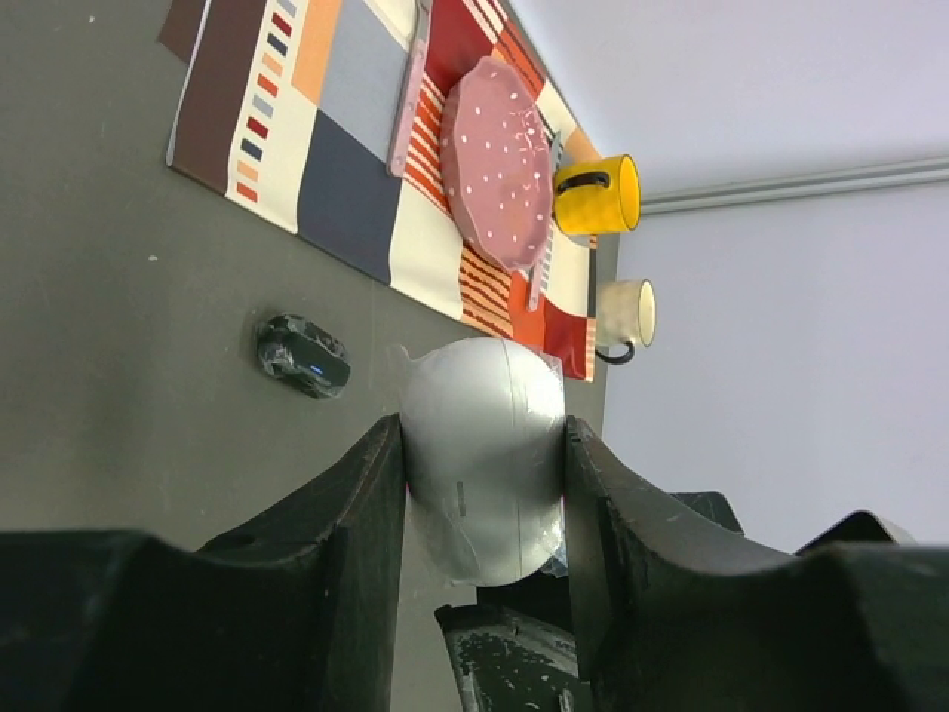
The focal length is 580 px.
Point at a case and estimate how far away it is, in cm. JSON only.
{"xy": [484, 416], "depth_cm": 13.1}
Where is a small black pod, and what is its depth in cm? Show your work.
Position in the image: (303, 356)
Opposite edges: (255, 331), (348, 377)
Span in pixels = sqrt((348 - 255)^2 + (377 - 331)^2) = 104 px
Real span: about 6.3 cm
Distance = focal length * real span / span in pixels = 580 * 6.3 / 104 = 35.1 cm
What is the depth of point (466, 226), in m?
0.505
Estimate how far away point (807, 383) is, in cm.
80.9
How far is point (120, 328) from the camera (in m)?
0.269
